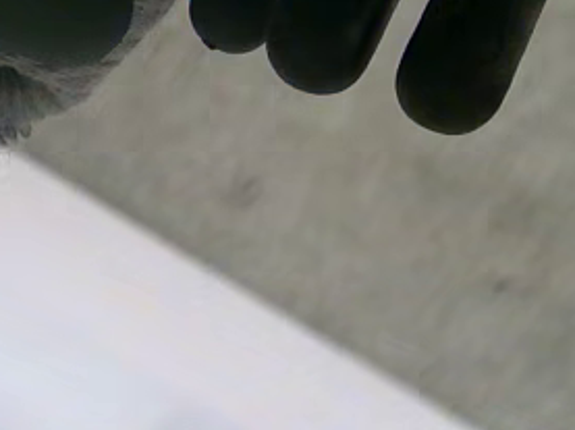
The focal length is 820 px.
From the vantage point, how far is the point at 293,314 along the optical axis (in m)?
0.662

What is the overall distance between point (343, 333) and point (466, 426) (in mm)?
110

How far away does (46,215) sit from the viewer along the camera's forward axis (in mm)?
605

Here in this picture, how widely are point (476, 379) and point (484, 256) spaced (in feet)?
0.308

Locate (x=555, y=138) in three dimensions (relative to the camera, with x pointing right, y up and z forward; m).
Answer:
(0.184, 0.055, 0.586)

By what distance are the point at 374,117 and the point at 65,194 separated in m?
0.249

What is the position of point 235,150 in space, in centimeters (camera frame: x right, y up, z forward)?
(-4.2, 5.1, 64.3)

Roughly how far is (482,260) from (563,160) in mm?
92

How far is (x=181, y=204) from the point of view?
0.664 meters

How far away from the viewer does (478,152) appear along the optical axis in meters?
0.601

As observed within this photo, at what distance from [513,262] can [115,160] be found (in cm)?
31.8

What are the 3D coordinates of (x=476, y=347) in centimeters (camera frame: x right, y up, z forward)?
(13.7, -9.6, 63.7)

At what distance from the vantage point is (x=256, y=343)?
0.605 meters

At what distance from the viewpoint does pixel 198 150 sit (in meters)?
0.650

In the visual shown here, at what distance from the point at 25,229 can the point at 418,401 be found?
315 mm

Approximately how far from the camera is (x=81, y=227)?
0.615 meters

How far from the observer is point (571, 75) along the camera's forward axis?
22.58 inches

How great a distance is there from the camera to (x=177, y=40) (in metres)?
0.632
